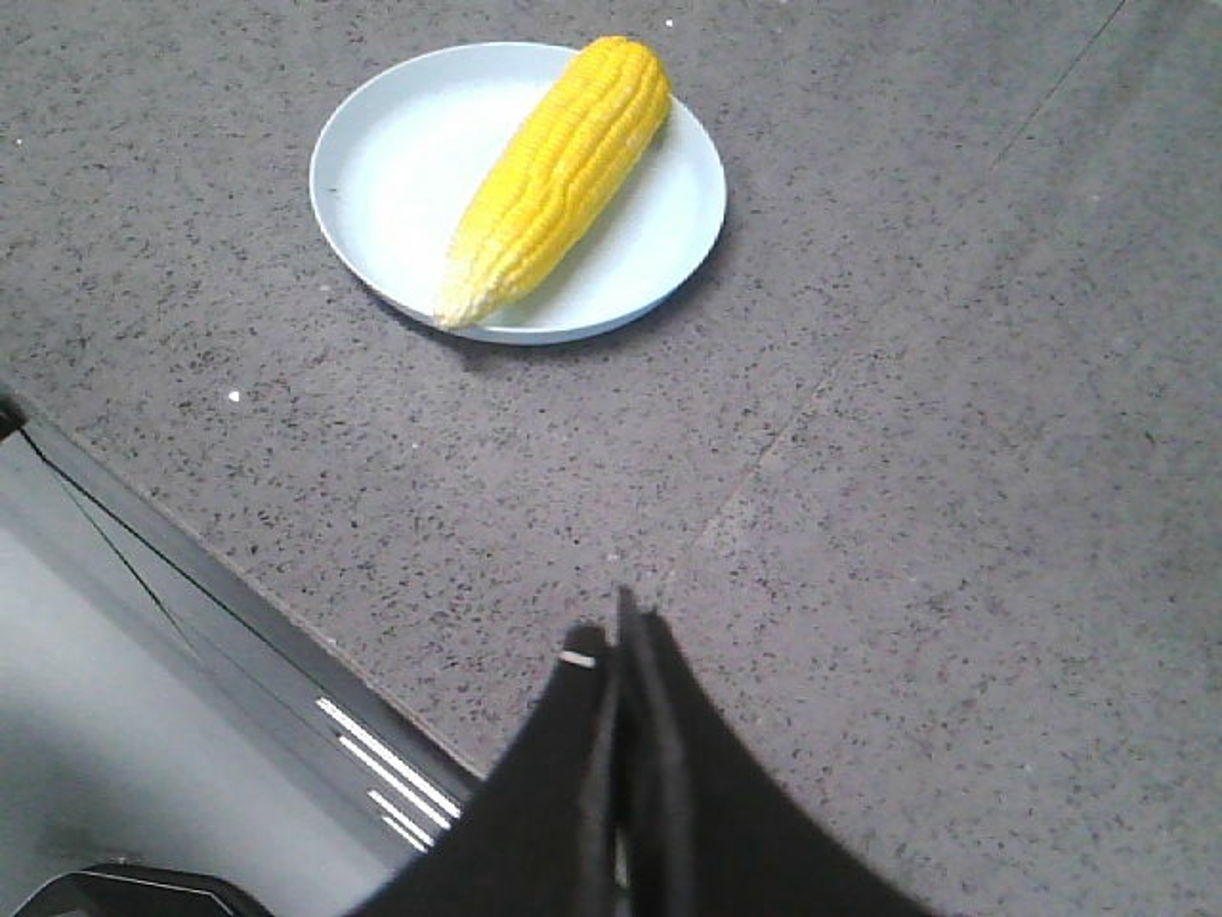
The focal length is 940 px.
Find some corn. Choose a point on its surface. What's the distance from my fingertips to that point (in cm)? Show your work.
Where the fingertips would meet: at (629, 694), depth ≈ 11.7 cm
Corn: at (579, 144), depth ≈ 40.2 cm
Forward = object depth - fingertip depth = 40.2 - 11.7 = 28.5 cm
Right of the fingertips ≈ -1.4 cm
Down from the fingertips ≈ -15.6 cm
Total distance = √(forward² + right² + down²) = √(28.5² + (-1.4)² + (-15.6)²) = 32.5 cm
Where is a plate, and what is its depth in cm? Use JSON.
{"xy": [401, 161], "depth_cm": 44.7}
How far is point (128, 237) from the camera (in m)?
0.407
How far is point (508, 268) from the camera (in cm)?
37.0
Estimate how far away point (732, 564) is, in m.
0.349
